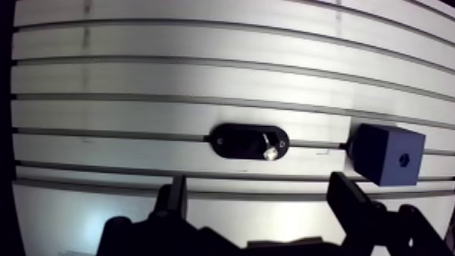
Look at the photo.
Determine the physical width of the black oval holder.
0.044 m
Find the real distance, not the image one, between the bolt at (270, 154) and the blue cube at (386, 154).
0.156 m
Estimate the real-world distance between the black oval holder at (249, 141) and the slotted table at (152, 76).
0.149 m
